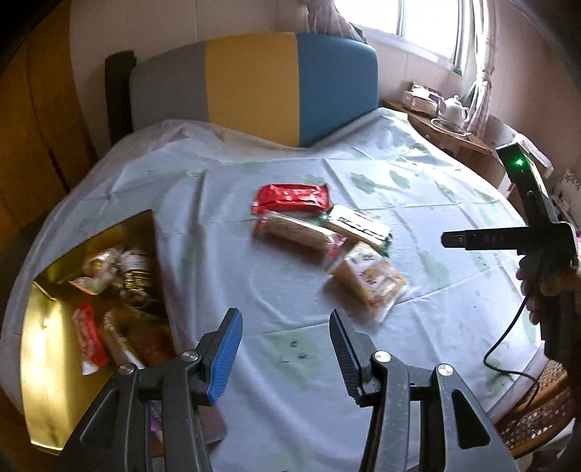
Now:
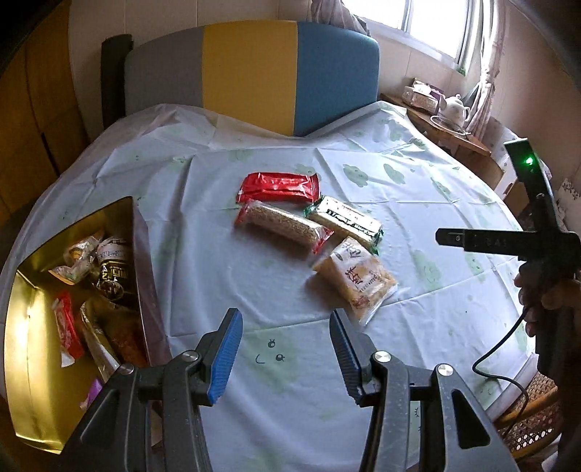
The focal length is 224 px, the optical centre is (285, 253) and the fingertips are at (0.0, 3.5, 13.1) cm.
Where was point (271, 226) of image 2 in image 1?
[287, 235]
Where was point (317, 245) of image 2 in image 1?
[332, 251]
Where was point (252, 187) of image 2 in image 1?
[267, 199]
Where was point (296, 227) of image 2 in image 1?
[311, 235]
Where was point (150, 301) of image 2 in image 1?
[175, 309]
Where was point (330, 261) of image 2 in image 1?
[344, 264]
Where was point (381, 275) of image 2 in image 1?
[392, 275]
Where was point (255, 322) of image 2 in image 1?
[277, 324]
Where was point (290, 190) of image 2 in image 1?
[302, 200]
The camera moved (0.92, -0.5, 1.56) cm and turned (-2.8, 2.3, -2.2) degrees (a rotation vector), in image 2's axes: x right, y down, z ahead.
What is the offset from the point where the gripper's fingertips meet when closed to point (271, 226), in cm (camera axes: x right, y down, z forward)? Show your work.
Same point in image 1: (287, 235)
Lens distortion: small
Without the rotation = (287, 235) rotated by (2.8, -2.3, 2.2) degrees = (279, 224)
Parallax in x = 279 − 271 = 8 px, too small to triangulate
Depth by eye ≈ 25.6 cm
Right of the camera = (x − centre x) × depth / focal length = (271 − 285) × 25.6 / 224 = -1.6 cm
Down from the camera = (y − centre y) × depth / focal length = (226 − 253) × 25.6 / 224 = -3.1 cm
From the fingertips = (right, down, depth) − fingertips = (-1.6, -3.1, 25.6) − (0.0, 3.5, 13.1) = (-1.6, -6.6, 12.5) cm
Would the fingertips close on that exact spot? no
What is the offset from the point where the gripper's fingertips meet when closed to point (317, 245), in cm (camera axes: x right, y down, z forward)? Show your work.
Same point in image 1: (332, 251)
Lens distortion: small
Without the rotation = (332, 251) rotated by (2.8, -2.3, 2.2) degrees = (323, 242)
Parallax in x = 323 − 317 = 6 px, too small to triangulate
Depth by eye ≈ 24.5 cm
Right of the camera = (x − centre x) × depth / focal length = (317 − 285) × 24.5 / 224 = 3.5 cm
Down from the camera = (y − centre y) × depth / focal length = (245 − 253) × 24.5 / 224 = -0.9 cm
From the fingertips = (right, down, depth) − fingertips = (3.5, -0.9, 24.5) − (0.0, 3.5, 13.1) = (3.5, -4.4, 11.4) cm
Would the fingertips close on that exact spot? no
